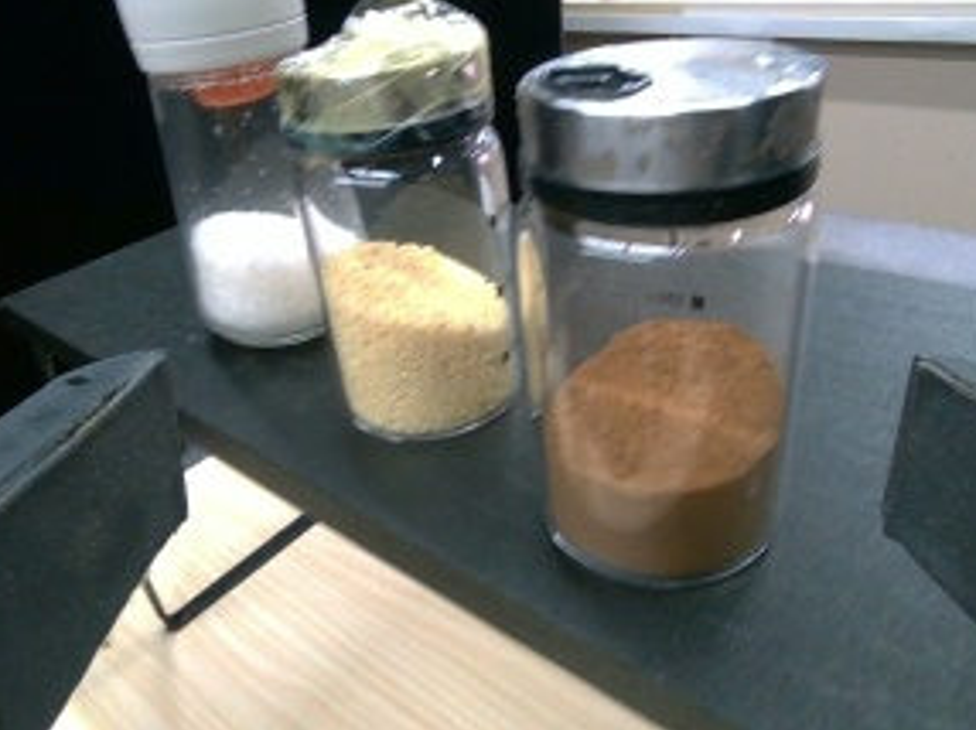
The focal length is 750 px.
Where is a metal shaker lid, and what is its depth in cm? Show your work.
Location: (663, 117)
Edge pixels: (520, 121), (817, 114)
Apparent size = √((817 − 520)² + (121 − 114)²) = 297 px
Real size ≈ 5.0 cm
Distance from the camera = focal length × real size / apparent size = 750 × 5.0 / 297 = 12.6 cm
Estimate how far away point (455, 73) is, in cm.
17.8
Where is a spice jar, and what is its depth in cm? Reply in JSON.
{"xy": [387, 93], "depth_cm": 17.3}
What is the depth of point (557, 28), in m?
1.325
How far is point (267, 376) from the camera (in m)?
0.262
